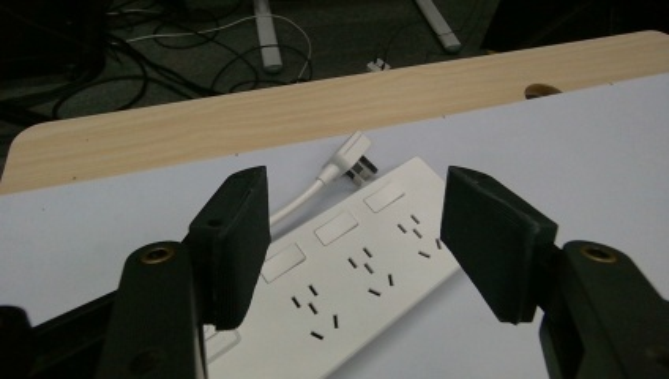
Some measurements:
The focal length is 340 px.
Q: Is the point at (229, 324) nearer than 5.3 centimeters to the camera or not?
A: no
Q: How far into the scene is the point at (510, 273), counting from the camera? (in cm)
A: 7.8 centimeters
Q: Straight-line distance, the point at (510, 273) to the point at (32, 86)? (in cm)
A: 159.7 centimeters
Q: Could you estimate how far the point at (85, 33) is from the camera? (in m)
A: 1.183 meters
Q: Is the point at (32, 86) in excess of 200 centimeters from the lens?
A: no
